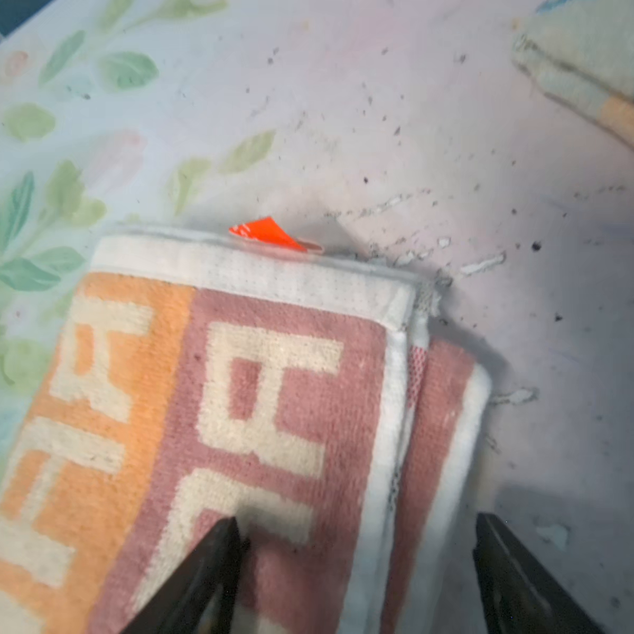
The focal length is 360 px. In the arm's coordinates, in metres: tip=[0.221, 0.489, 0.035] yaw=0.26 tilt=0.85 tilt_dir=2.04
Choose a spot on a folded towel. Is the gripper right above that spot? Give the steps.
Folded towel: pixel (274, 395)
Where the gripper would land: (350, 531)
Error right in the image ≈ -0.019 m
Error up in the image ≈ 0.033 m
Image right, in the arm's axes = (cos(yaw), sin(yaw)) = (cos(0.26), sin(0.26)) = (0.966, 0.257)
Image up, in the arm's axes = (-sin(yaw), cos(yaw)) = (-0.257, 0.966)
Move = error right * image right + error up * image up = -0.019 * (0.966, 0.257) + 0.033 * (-0.257, 0.966) = (-0.027, 0.027) m
New position = tip + move = (0.221, 0.489) + (-0.027, 0.027) = (0.194, 0.516) m
Length of the move = sqrt((-0.027)^2 + 0.027^2) = 0.038 m
Lined up (within 0.02 m)? 0.038 >= 0.02, so no
